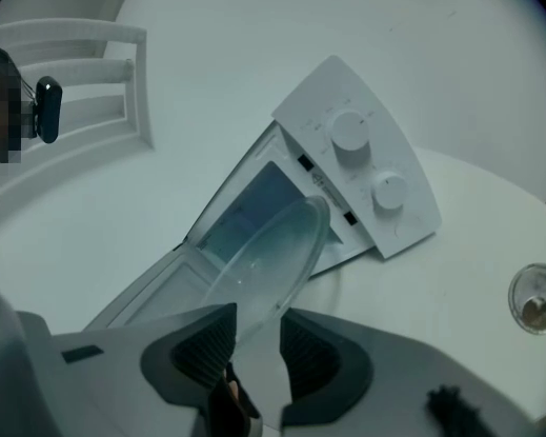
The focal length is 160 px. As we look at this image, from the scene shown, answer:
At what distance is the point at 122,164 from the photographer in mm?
555

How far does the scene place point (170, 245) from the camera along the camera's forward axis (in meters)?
0.546

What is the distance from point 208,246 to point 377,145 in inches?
15.54

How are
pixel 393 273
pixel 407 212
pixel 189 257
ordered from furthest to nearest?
1. pixel 189 257
2. pixel 393 273
3. pixel 407 212

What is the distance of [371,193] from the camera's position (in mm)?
166

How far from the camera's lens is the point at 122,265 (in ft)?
1.265

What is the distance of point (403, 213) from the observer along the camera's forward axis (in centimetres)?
16.6

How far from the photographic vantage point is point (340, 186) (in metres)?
0.178

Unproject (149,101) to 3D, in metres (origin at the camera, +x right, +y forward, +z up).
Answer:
(-0.614, 0.579, 0.616)

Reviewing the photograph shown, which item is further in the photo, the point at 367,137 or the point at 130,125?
the point at 130,125

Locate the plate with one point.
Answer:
(274,259)

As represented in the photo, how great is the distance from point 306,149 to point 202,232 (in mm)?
268

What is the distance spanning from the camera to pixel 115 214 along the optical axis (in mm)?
444

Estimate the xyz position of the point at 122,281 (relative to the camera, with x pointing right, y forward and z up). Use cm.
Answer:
(-48.2, 36.1, -20.0)

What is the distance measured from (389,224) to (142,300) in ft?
1.278

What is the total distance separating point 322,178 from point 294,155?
4.9cm

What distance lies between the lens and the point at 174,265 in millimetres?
291

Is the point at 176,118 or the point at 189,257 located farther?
the point at 176,118
